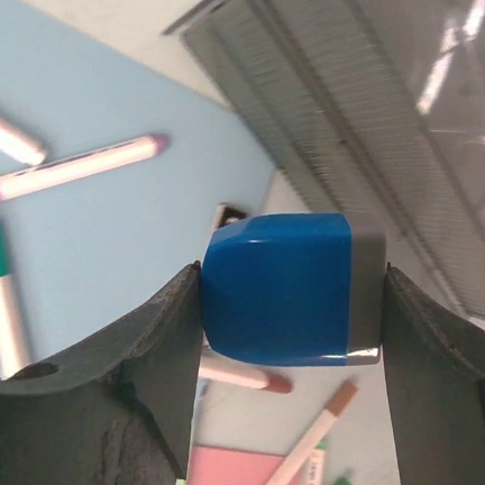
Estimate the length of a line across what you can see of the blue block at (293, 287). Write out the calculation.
Real span ≈ 4.4 cm
Edges: (293, 213), (293, 366)
Span in the image = 366 - 213 = 153 px
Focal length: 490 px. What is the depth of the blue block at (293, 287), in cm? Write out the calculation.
Depth = focal length · real span / span in the image = 490 · 4.4 / 153 = 14.1 cm
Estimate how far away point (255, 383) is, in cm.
33.9
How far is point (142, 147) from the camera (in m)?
0.29
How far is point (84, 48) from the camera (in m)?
0.28
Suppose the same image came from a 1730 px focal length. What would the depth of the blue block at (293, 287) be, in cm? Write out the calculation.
Depth = focal length · real span / span in the image = 1730 · 4.4 / 153 = 49.8 cm
